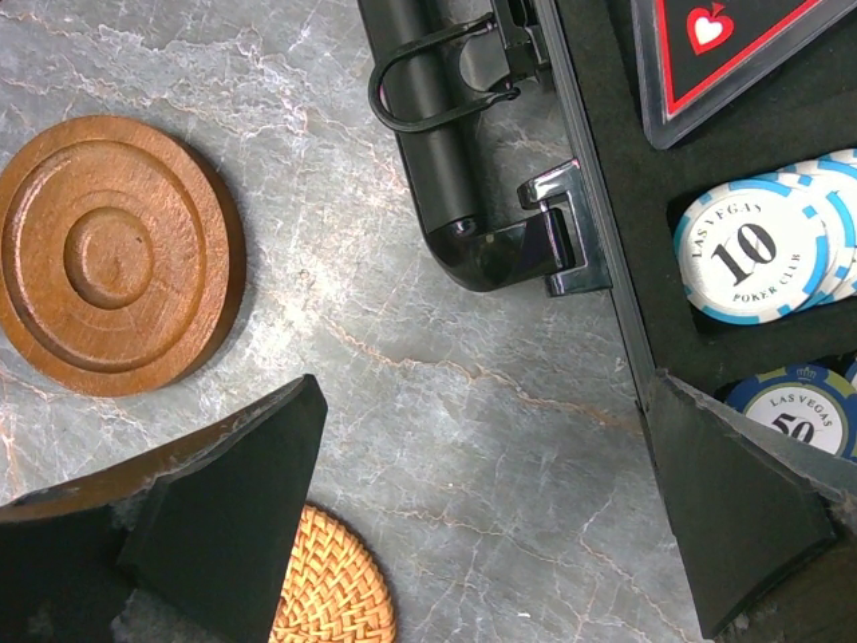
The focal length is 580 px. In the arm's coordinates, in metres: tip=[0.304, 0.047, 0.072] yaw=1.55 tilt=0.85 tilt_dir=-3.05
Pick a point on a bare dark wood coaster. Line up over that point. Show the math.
Bare dark wood coaster: at (111, 248)
Going straight down, the gripper lands at: (508, 361)
Offset right in the image: about -0.159 m
Offset up in the image: about 0.044 m
Image right, in the arm's axes = (cos(yaw), sin(yaw)) = (cos(1.55), sin(1.55)) = (0.021, 1.000)
Image up, in the arm's axes = (-sin(yaw), cos(yaw)) = (-1.000, 0.021)
Move = offset right * image right + offset up * image up = -0.159 * (0.021, 1.000) + 0.044 * (-1.000, 0.021) = (-0.047, -0.158) m
New position = tip + move = (0.304, 0.047) + (-0.047, -0.158) = (0.257, -0.111) m
Length of the move = sqrt((-0.047)^2 + (-0.158)^2) = 0.165 m
Lined up before moving (within 0.02 m)? 0.165 >= 0.02, so no
